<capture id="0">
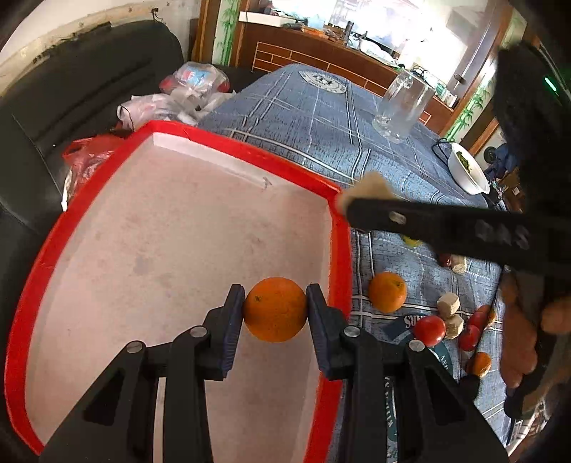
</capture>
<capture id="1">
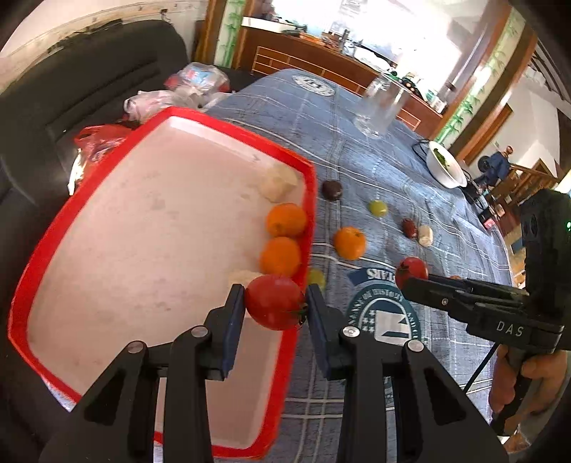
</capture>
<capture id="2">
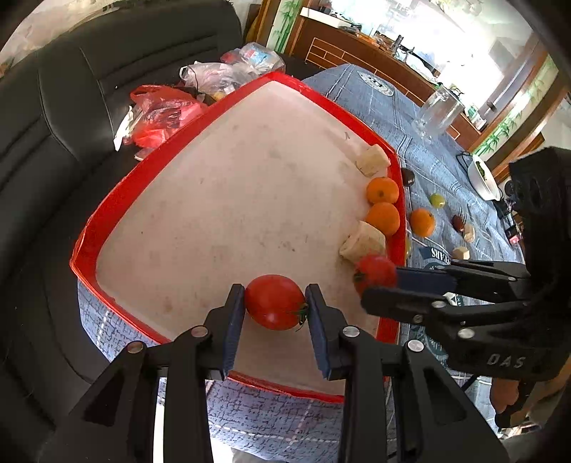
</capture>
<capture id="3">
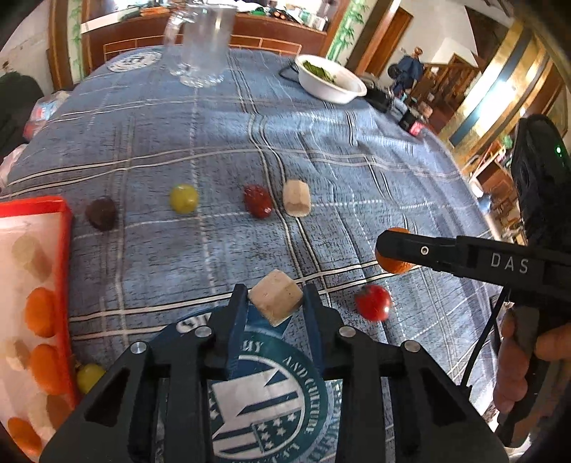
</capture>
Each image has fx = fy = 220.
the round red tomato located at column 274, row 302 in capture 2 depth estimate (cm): 10
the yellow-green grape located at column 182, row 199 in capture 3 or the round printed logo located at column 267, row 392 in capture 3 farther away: yellow-green grape
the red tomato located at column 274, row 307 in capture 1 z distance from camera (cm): 10
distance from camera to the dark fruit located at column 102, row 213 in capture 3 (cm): 13
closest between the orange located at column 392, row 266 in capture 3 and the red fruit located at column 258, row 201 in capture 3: orange
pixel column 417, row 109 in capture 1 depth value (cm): 86
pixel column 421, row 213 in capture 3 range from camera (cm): 26
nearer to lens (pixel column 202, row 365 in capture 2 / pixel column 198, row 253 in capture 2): pixel column 202, row 365 in capture 2
